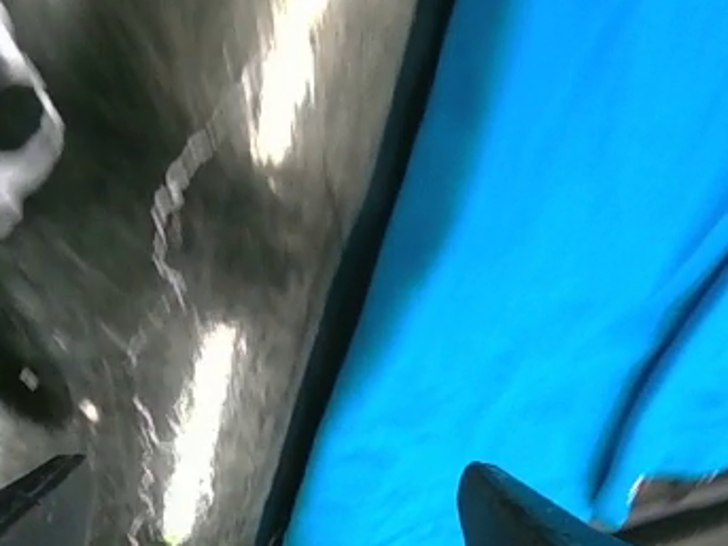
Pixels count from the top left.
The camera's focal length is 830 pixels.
Am I, at my fingertips, closer than 6 cm to the blue fabric at pixel [699, 86]? -> No.
